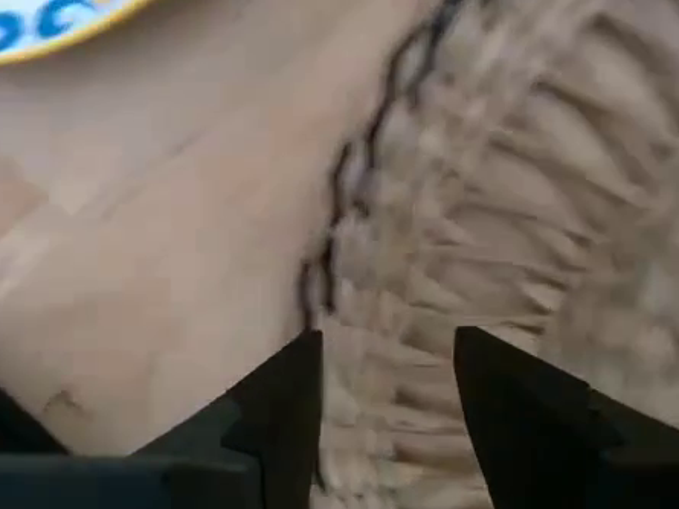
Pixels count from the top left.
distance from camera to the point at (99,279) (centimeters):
14.0
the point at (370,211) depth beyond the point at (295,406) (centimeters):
5.0
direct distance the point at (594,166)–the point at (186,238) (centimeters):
10.4
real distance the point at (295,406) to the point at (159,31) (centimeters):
10.1
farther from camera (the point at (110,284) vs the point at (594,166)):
point at (110,284)
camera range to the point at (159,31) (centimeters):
12.4
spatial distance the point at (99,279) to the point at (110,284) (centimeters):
0.3
